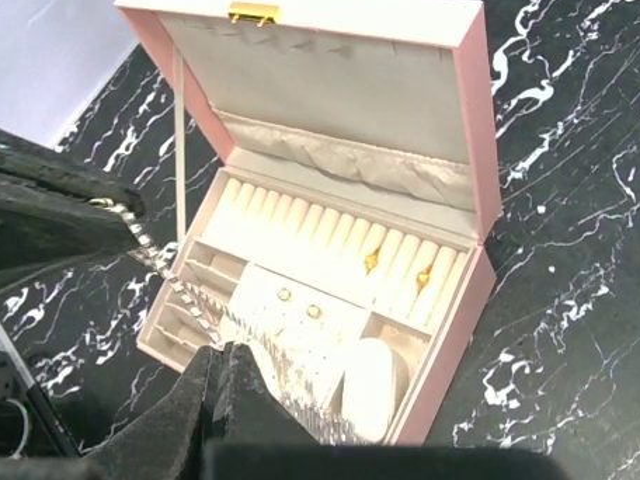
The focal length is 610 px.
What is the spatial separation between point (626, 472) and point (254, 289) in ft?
0.928

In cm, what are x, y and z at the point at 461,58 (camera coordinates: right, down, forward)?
(6.1, -8.0, 28.4)

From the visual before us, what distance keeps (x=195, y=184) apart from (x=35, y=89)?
28.3cm

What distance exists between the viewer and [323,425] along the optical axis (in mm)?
412

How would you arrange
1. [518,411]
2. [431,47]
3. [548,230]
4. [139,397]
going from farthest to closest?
1. [139,397]
2. [548,230]
3. [518,411]
4. [431,47]

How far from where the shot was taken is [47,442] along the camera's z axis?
0.586 meters

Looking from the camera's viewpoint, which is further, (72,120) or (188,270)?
(72,120)

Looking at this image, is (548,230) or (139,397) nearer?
(548,230)

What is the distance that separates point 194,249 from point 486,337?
243 millimetres

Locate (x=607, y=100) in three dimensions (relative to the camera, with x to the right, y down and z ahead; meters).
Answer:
(0.219, -0.106, 0.502)

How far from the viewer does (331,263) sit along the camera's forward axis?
18.28 inches

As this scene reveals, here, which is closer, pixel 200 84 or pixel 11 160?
pixel 11 160

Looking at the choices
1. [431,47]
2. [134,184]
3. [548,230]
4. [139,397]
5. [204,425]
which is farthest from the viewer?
[134,184]

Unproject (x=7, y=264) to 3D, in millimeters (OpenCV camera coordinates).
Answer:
(-89, 7, 165)

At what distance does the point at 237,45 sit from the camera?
0.378m

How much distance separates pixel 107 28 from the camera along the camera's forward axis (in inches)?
29.76

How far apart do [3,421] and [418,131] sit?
1.578 ft

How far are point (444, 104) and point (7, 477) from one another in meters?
0.332

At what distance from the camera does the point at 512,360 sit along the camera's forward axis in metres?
0.459

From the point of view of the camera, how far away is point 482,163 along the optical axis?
0.358 meters

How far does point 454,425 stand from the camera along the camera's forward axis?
457 mm

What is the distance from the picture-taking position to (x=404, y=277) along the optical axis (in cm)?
43.9

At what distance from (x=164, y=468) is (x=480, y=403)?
0.421m
